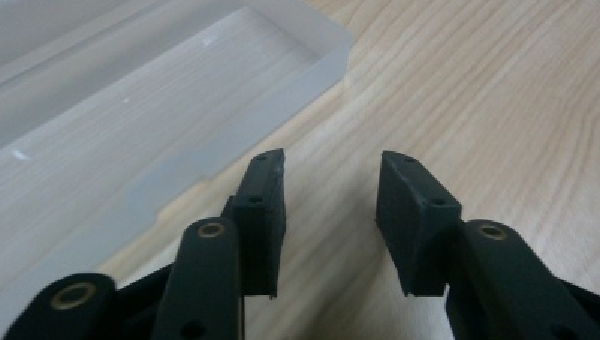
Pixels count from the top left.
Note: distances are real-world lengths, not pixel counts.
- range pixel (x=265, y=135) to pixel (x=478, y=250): 0.09 m
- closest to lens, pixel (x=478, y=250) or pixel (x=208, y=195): pixel (x=478, y=250)
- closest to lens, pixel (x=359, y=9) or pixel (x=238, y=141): pixel (x=238, y=141)
